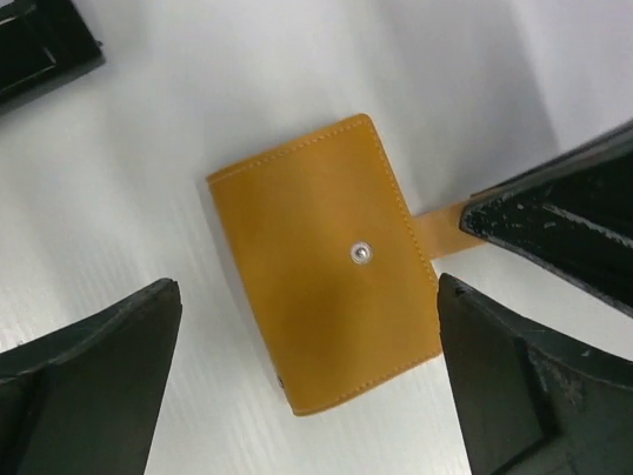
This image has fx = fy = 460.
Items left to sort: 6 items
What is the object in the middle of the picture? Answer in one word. Wallet
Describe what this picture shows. A tan, stitched wallet-like item with a snap and a strap lies on a white surface, with dark gripper parts around the edges of the view.
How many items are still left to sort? There are 6 items left to sort.
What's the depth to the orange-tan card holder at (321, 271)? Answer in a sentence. The distance from the camera to the orange-tan card holder at (321, 271) is 0.189 m.
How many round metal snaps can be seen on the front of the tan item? There is one round metal snap.
